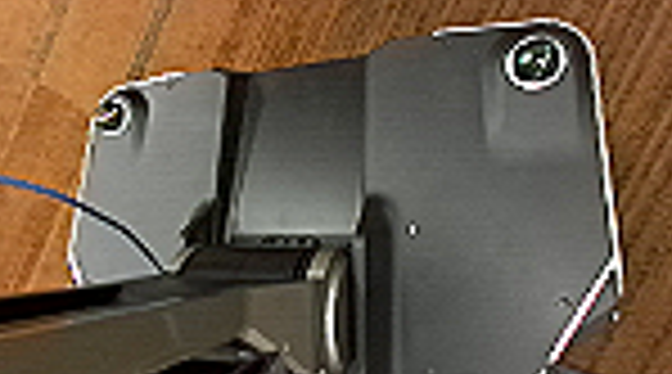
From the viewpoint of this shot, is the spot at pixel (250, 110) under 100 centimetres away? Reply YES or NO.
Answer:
YES
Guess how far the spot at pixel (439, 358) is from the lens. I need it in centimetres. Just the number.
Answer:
37.3
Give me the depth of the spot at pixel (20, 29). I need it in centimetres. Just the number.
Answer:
110.7
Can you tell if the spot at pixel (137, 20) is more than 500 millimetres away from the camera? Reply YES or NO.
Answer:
YES
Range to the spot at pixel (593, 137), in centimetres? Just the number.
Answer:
38.0
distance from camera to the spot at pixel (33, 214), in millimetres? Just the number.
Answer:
1024
